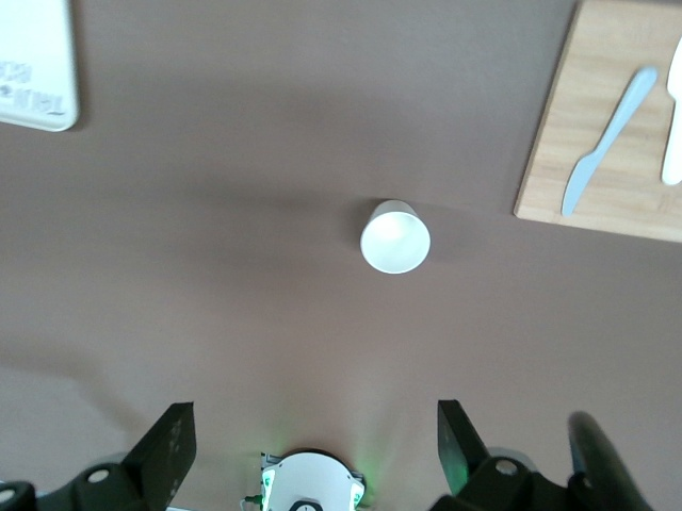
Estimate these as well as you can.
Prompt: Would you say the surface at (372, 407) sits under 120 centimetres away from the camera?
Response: Yes

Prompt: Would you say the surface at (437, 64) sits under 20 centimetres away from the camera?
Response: No

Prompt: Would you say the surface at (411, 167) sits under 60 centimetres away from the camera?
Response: Yes

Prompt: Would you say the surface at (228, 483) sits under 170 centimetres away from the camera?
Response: Yes

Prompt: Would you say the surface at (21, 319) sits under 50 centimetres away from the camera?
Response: No

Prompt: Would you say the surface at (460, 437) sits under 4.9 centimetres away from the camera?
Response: No

